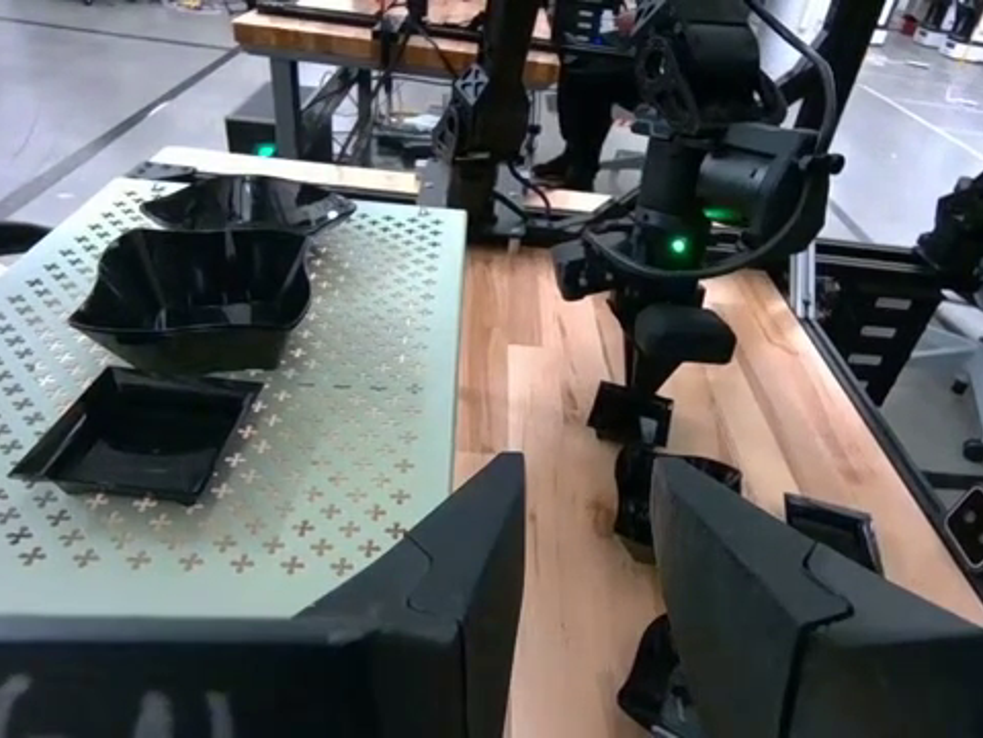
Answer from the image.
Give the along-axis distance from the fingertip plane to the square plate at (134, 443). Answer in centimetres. 12.6 centimetres.
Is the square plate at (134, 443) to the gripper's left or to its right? Left.
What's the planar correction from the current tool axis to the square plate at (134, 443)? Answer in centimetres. 16.3 centimetres to the left, 5.3 centimetres down.
